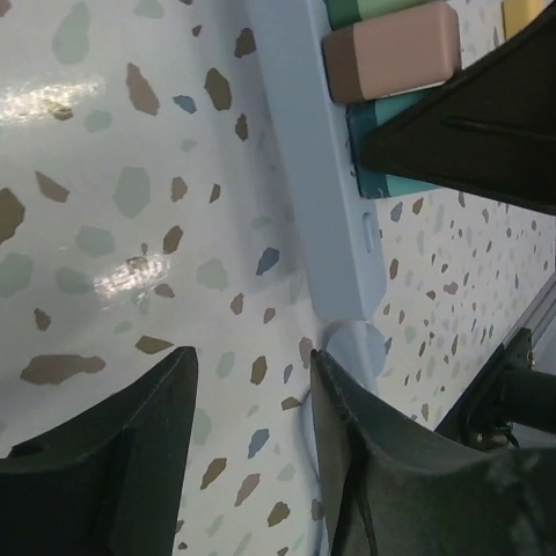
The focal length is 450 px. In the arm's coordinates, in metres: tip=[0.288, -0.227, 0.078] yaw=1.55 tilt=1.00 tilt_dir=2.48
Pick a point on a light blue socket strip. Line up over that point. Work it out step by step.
Light blue socket strip: pixel (337, 220)
Going straight down, the gripper lands at: (147, 324)
Offset right in the picture ≈ 0.060 m
Offset up in the picture ≈ 0.046 m
Picture right, in the arm's axes = (cos(yaw), sin(yaw)) = (cos(1.55), sin(1.55)) = (0.021, 1.000)
Picture up, in the arm's axes = (-sin(yaw), cos(yaw)) = (-1.000, 0.021)
Move = offset right × picture right + offset up × picture up = 0.060 × (0.021, 1.000) + 0.046 × (-1.000, 0.021) = (-0.045, 0.061) m
New position = tip + move = (0.288, -0.227) + (-0.045, 0.061) = (0.243, -0.166) m
Distance to move = √((-0.045)² + 0.061²) = 0.076 m
Lined up already (within 0.02 m)? 0.076 ≥ 0.02, so no
